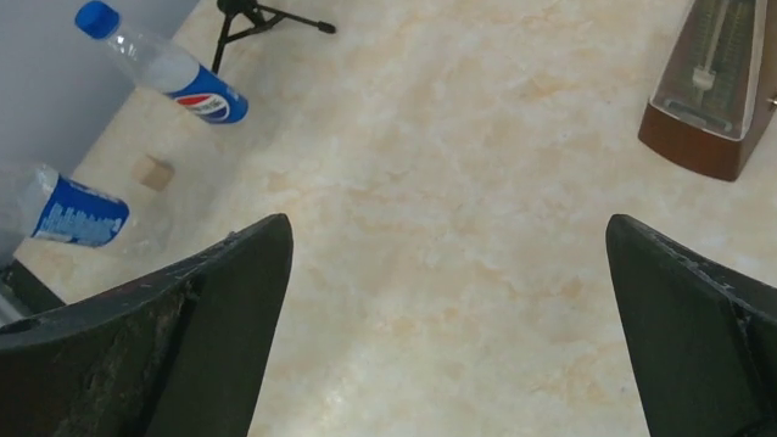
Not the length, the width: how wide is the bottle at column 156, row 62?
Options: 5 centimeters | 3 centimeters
5 centimeters
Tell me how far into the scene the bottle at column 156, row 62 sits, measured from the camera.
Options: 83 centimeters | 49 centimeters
49 centimeters
